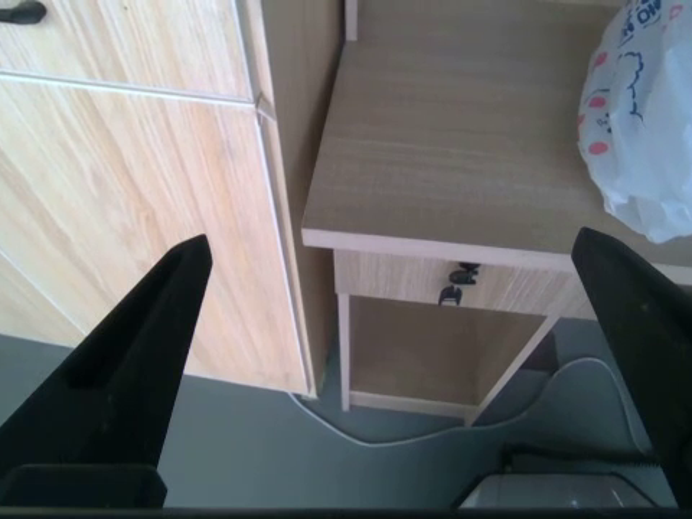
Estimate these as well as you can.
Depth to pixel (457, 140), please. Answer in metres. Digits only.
0.550
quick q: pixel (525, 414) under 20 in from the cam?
No
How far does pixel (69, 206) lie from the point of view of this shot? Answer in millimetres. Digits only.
584
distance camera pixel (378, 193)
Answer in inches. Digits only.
19.7
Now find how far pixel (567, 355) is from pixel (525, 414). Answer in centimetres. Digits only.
19.7
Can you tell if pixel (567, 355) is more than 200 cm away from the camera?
No
